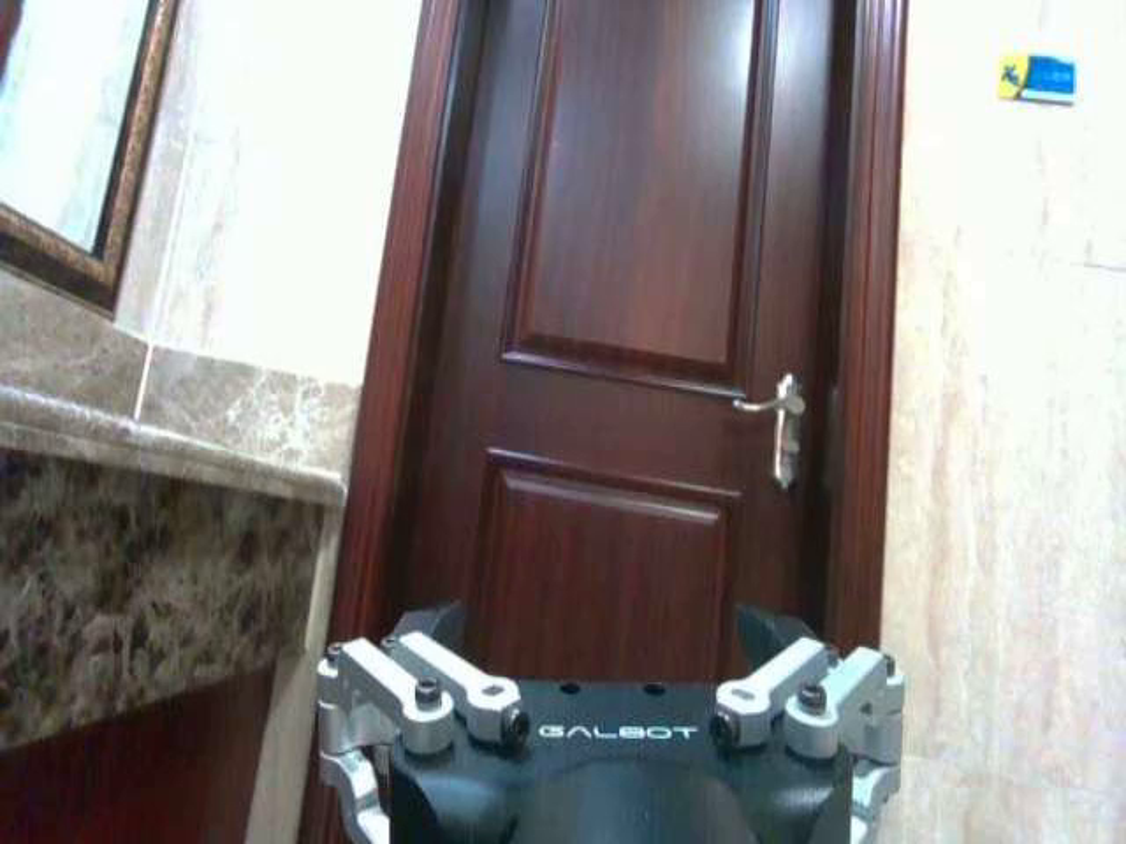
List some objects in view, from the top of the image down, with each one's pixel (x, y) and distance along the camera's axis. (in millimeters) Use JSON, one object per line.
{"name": "blue and yellow sign", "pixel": [1040, 78], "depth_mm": 925}
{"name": "framed mirror", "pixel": [81, 80], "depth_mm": 998}
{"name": "dark red wooden door", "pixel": [634, 252], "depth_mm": 1025}
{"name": "silver door handle", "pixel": [789, 407], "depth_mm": 941}
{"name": "brown marble counter", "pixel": [30, 421], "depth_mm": 398}
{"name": "brown marble counter", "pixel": [120, 589], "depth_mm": 519}

